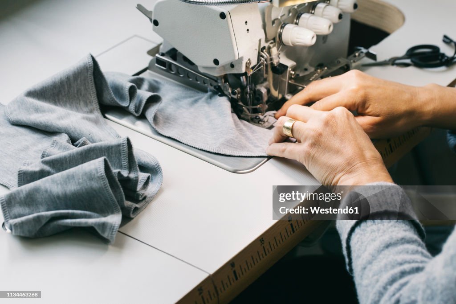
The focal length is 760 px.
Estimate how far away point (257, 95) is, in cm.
95.3
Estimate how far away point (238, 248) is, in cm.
79.9
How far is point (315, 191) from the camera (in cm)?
86.9
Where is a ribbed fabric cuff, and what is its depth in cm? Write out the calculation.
Pixel: (375, 211)
Edges: (338, 230), (406, 195)
Apparent size = √((406 - 338)² + (230 - 195)²) = 76 px
Actual size ≈ 8.0 cm
Distance = focal length · actual size / apparent size = 760 · 8.0 / 76 = 80.0 cm
